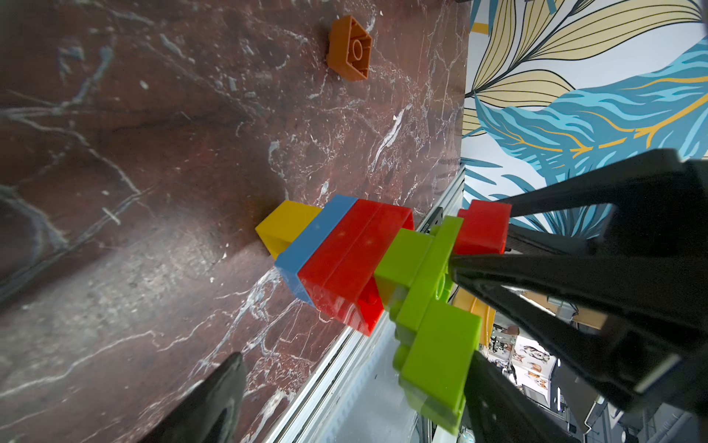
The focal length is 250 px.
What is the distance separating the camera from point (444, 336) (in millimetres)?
91

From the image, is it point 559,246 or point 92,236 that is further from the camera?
point 559,246

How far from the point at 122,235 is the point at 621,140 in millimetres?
753

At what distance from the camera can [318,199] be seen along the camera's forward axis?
225 mm

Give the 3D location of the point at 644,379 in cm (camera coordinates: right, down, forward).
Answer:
(10.1, 5.2, 8.6)

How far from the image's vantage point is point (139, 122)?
0.116 metres

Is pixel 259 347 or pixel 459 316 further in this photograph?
pixel 259 347

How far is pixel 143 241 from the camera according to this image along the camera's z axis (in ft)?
0.411

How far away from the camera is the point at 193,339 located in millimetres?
154

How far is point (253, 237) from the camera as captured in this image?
0.176 metres

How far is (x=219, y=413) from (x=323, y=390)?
24.3cm

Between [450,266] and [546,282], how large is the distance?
40 millimetres

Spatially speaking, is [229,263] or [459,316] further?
[229,263]

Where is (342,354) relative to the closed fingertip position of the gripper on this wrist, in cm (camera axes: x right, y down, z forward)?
(-1.4, 10.5, 21.2)

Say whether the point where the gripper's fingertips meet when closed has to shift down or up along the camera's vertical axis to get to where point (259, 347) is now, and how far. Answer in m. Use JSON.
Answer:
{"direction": "down", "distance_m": 0.044}

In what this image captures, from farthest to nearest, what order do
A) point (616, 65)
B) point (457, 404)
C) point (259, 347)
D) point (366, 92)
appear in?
point (616, 65) → point (366, 92) → point (259, 347) → point (457, 404)

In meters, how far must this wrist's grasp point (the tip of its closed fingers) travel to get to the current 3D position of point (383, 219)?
0.074

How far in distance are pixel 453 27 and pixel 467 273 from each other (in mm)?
474

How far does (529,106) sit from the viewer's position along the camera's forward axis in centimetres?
54.6

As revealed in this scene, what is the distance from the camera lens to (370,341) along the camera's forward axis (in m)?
0.361

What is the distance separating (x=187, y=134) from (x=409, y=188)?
31.7 centimetres

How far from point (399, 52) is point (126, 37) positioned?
0.888 ft

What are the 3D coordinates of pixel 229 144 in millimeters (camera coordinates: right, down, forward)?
(-76, -44, 152)

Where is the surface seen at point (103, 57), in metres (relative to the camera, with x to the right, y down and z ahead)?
(-0.104, -0.064, 0.103)

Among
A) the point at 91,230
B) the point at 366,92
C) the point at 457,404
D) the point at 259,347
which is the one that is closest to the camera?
the point at 457,404

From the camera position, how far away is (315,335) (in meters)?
0.257

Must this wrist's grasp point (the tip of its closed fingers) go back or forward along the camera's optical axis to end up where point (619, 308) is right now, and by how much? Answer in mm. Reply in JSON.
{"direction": "back", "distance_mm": 17}
